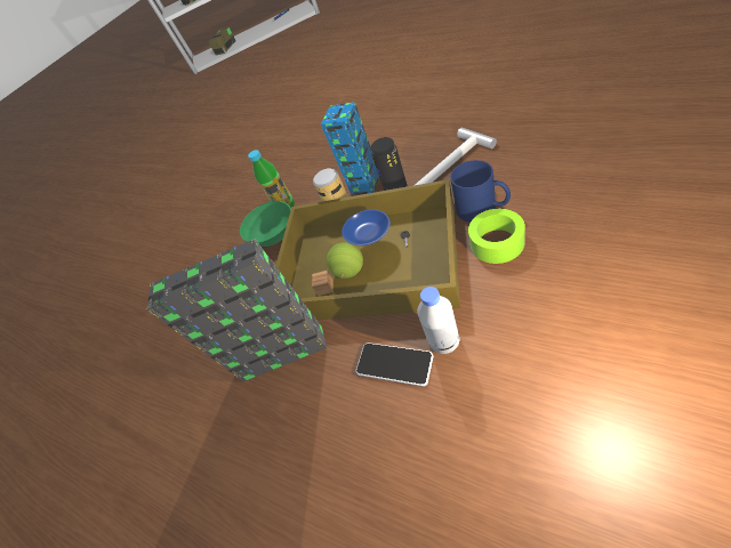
(1) camera to the bowl located at (266, 223) distance pls
(in centimeters)
Solution: 113.3 centimeters
(2) camera to the point at (608, 275) distance pls
(in centimeters)
Solution: 74.9 centimeters
(3) camera to the hammer located at (459, 152) distance pls
(in centimeters)
Solution: 105.0 centimeters
(4) camera to the point at (366, 187) distance pls
(in centimeters)
Solution: 107.7 centimeters
(5) camera to the point at (367, 263) distance pls
(in centimeters)
Solution: 94.1 centimeters
(6) camera to the point at (290, 319) distance pls
(in centimeters)
Solution: 73.7 centimeters
(7) distance from the bowl located at (266, 223) to the hammer located at (459, 152)? (in centimeters)
Solution: 55.7 centimeters
(8) Tell me which of the point at (232, 122) and the point at (302, 355) is more distant from the lens.
Solution: The point at (232, 122)
